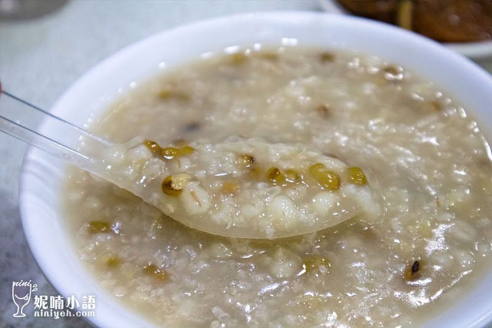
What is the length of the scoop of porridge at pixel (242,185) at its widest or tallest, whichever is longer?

around 62mm

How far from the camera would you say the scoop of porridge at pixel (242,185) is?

That's 175mm.

